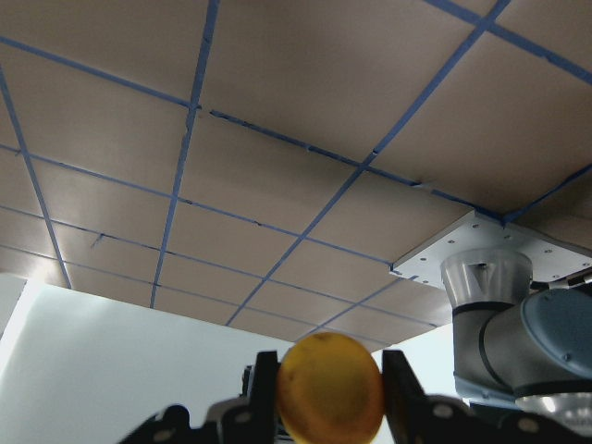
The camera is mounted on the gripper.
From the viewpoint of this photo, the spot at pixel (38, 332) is 75 inches away.
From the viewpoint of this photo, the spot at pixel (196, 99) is 21 inches away.
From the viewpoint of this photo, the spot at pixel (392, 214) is 27 inches away.
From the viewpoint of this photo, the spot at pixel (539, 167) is 22 inches away.
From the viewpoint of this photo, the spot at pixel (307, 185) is 26 inches away.
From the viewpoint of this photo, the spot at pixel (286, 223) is 30 inches away.
